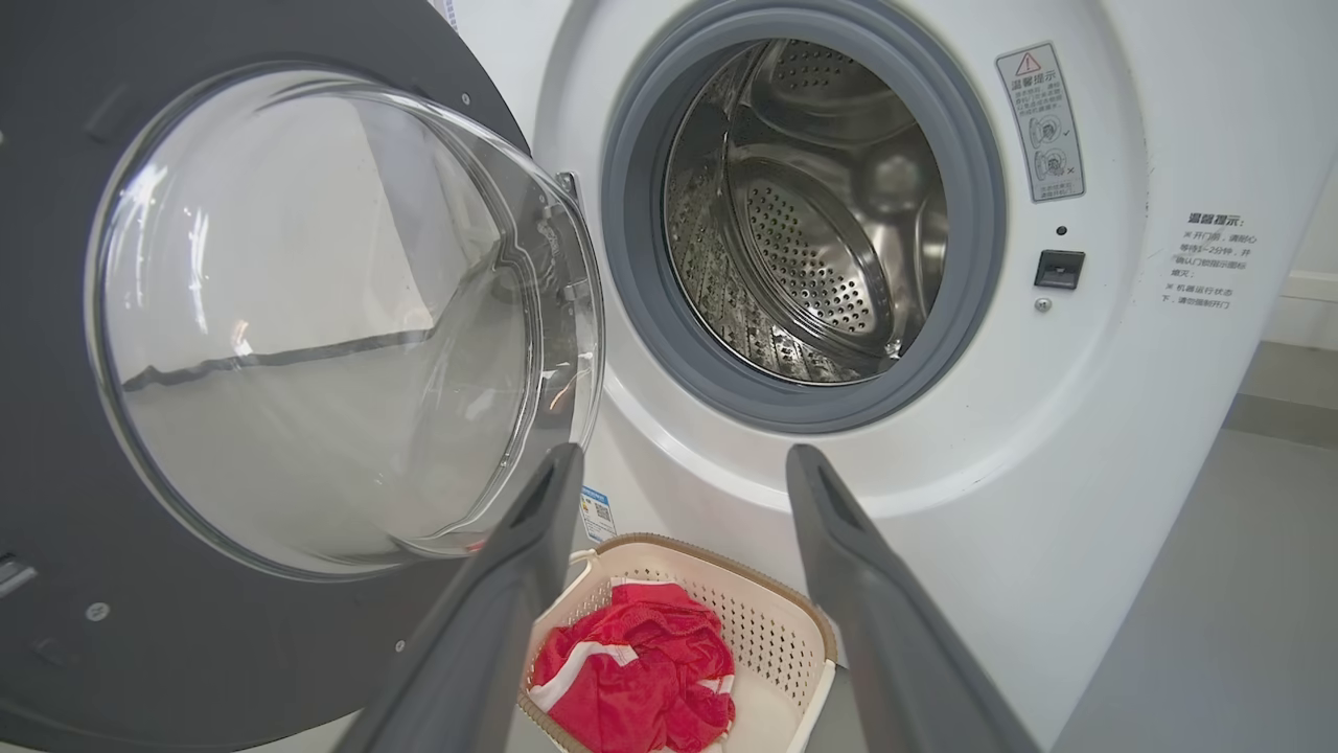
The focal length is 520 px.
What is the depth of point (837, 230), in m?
0.666
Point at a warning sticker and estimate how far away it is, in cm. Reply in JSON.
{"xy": [1029, 66], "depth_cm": 26.0}
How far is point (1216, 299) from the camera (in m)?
0.241
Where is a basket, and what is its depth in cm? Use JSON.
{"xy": [778, 629], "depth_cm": 50.2}
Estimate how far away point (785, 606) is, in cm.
49.9
